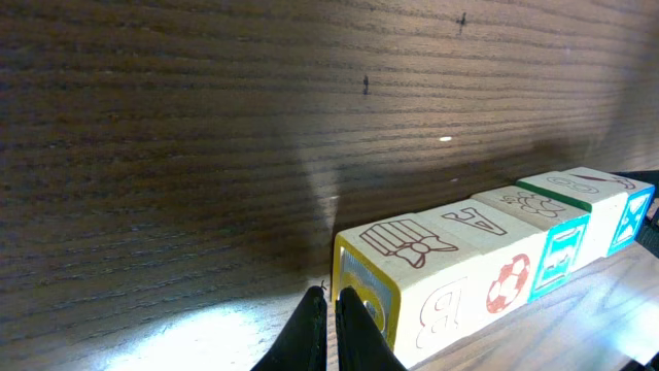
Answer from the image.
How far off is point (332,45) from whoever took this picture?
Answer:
about 3.2 in
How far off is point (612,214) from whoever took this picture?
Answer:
about 5.2 in
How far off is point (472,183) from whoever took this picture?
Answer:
about 5.1 in
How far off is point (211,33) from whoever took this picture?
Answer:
about 2.6 in
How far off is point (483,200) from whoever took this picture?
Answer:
about 5.0 in
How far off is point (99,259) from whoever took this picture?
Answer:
about 2.7 in
